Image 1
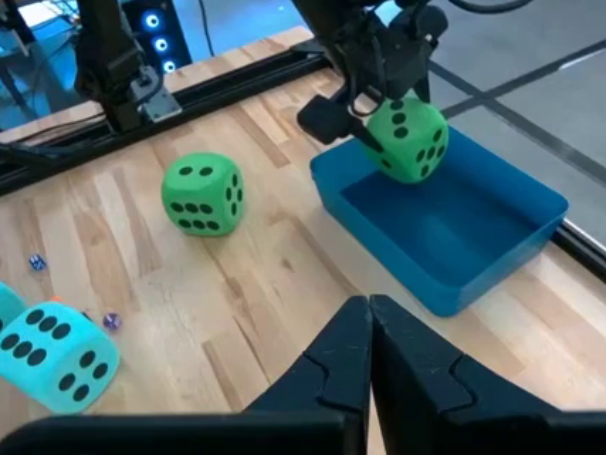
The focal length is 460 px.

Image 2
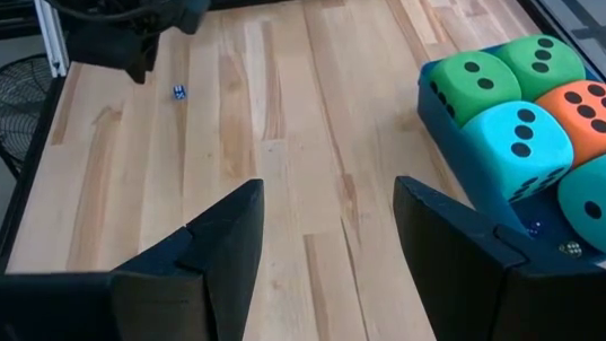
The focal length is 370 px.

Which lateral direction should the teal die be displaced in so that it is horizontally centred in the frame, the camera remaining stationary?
left
